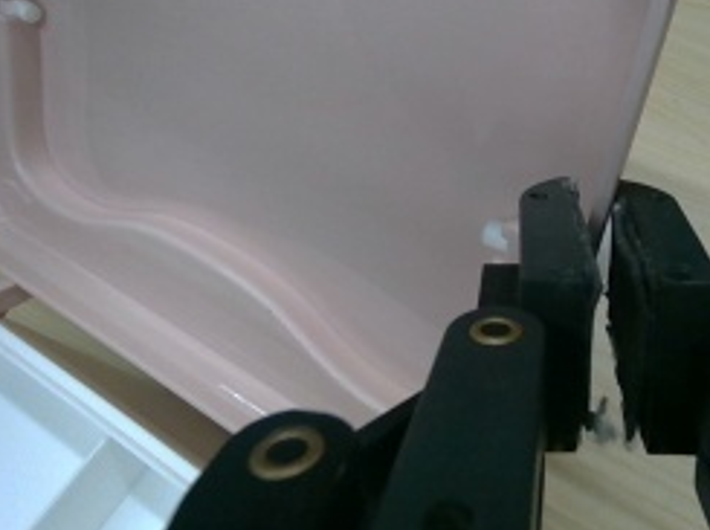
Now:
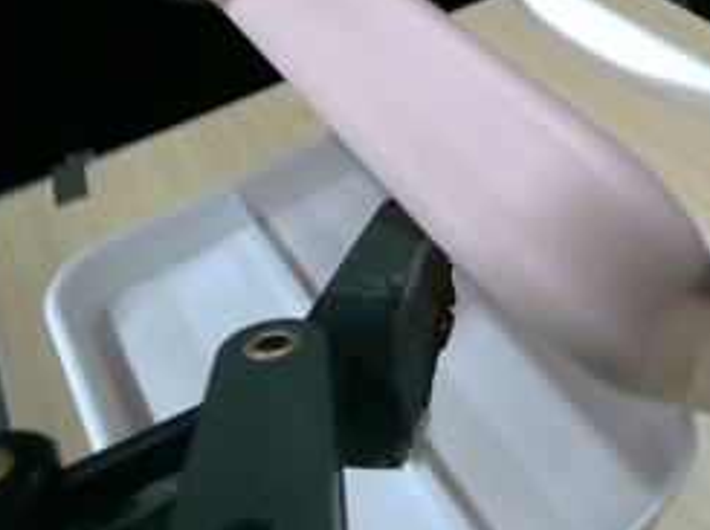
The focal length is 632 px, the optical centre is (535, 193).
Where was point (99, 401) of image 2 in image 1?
out of view
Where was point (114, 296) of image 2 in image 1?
out of view
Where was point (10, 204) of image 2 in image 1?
out of view
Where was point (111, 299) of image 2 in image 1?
out of view
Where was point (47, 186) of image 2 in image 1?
out of view
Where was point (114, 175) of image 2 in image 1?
out of view
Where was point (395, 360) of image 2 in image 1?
on the gripper
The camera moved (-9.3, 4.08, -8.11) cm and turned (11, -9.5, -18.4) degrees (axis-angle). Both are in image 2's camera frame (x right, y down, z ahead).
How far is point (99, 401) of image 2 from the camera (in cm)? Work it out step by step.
In image 1: out of view, so can't triangulate
Depth by eye: about 21.9 cm
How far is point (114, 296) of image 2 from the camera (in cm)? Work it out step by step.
In image 1: out of view, so can't triangulate
Depth by eye: about 26.3 cm
